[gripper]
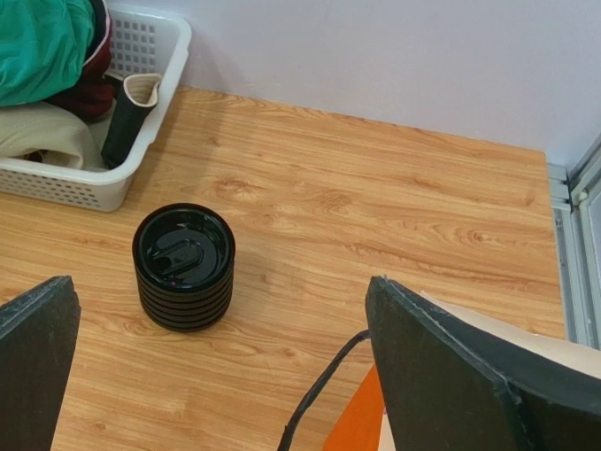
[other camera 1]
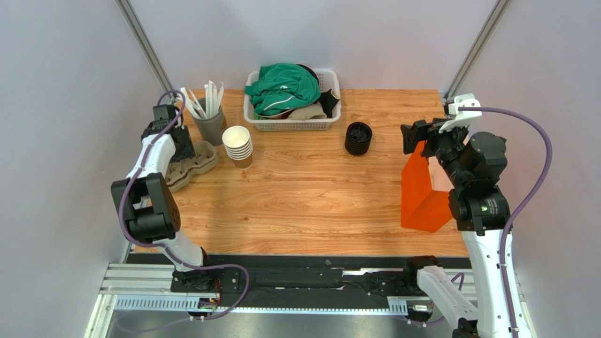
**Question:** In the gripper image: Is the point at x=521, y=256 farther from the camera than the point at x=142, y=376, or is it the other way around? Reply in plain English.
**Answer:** Measured from the camera, the farther of the point at x=521, y=256 and the point at x=142, y=376 is the point at x=521, y=256.

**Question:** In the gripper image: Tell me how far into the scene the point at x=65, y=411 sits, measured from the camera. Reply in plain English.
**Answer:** From the lens, the point at x=65, y=411 is about 48.3 centimeters away.

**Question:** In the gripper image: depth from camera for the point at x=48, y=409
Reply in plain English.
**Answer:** Measured from the camera, the point at x=48, y=409 is 11.8 centimeters away.

